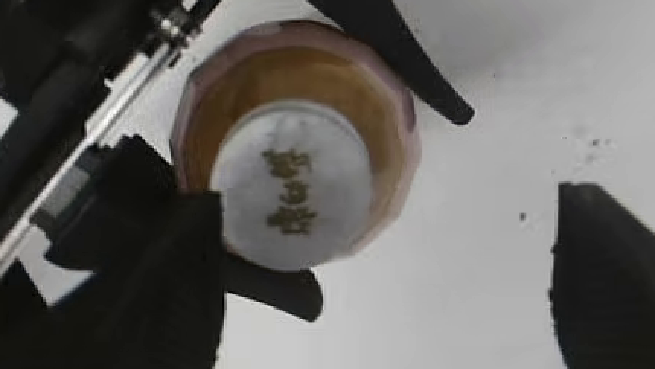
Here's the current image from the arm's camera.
The gripper's remaining advance to be level with the cap at (294,186) is 0.006 metres.
Relative to the gripper, the cap at (294,186) is on the left.
